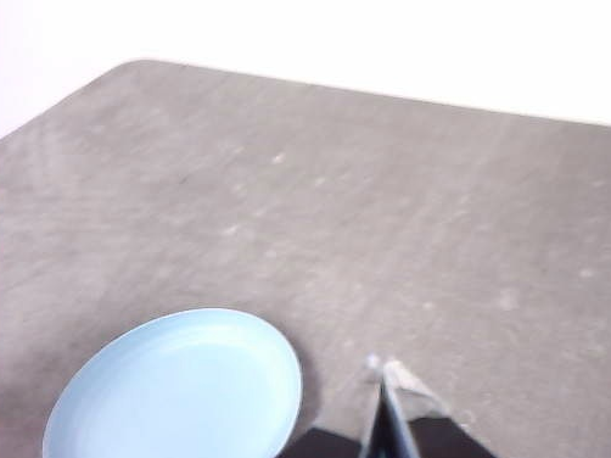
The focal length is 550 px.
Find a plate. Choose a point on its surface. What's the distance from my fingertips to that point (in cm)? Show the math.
Where the fingertips would meet: pixel (382, 376), depth ~ 13.4 cm
Plate: pixel (173, 406), depth ~ 46.1 cm
Forward = object depth - fingertip depth = 46.1 - 13.4 = 32.7 cm
Right of the fingertips ~ -17.6 cm
Down from the fingertips ~ 8.8 cm
Distance = sqrt(forward**2 + right**2 + down**2) = sqrt(32.7**2 + (-17.6)**2 + 8.8**2) = 38.2 cm
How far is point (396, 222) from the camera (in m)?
0.610
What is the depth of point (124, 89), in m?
0.885
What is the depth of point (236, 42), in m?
0.864
